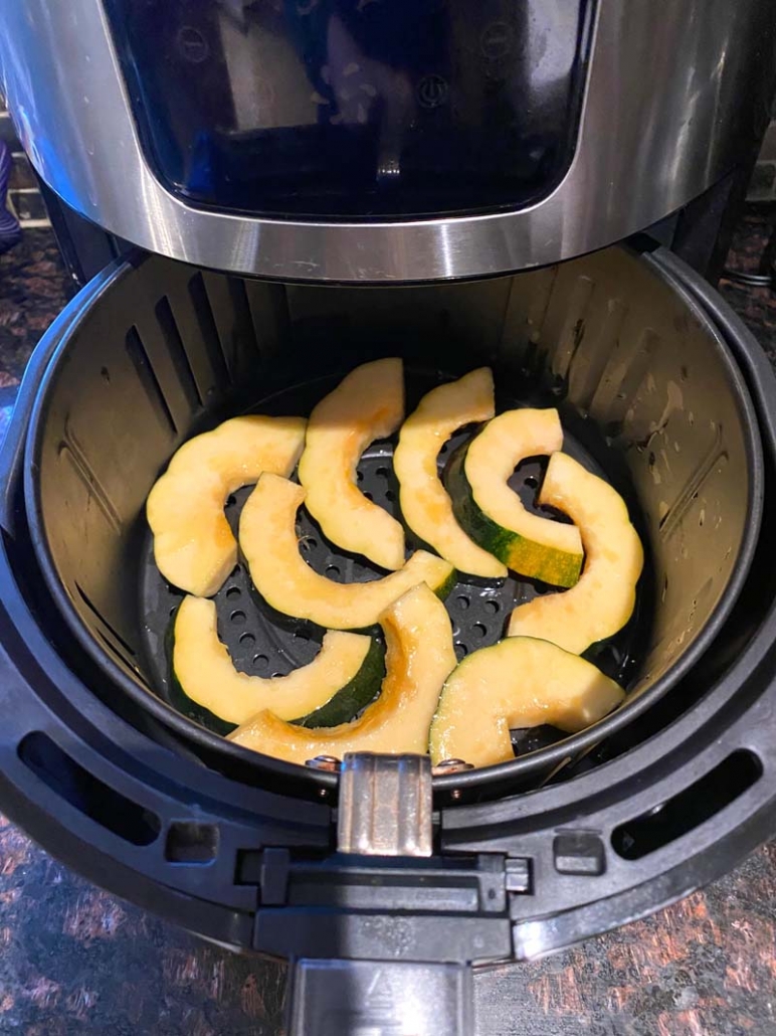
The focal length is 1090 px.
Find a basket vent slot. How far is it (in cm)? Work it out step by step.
Pixel: (689, 807)
Opposite edges: (616, 853), (760, 761)
Span in pixels = √((760 − 616)² + (853 − 761)²) = 171 px
Actual span ≈ 4.4 cm
Distance = focal length × actual span ÷ span in pixels = 1090 × 4.4 ÷ 171 = 28.0 cm
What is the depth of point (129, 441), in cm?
38.3
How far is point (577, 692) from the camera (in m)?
0.346
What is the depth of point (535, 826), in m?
0.266
